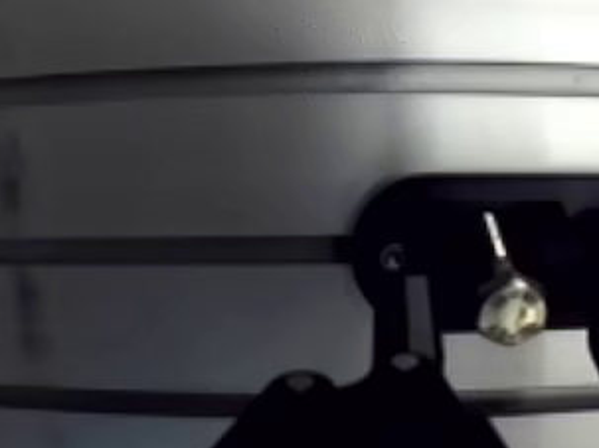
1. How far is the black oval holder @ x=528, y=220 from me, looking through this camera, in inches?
8.0 in or so.
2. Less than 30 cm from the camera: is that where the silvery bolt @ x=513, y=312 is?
Yes
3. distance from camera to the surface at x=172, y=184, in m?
Its depth is about 0.222 m.
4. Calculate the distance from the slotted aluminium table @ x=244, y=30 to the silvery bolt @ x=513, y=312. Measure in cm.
They're about 10.9 cm apart.
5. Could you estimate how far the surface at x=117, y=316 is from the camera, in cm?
The camera is 23.1 cm from the surface at x=117, y=316.
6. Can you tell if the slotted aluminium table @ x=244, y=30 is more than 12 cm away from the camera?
Yes
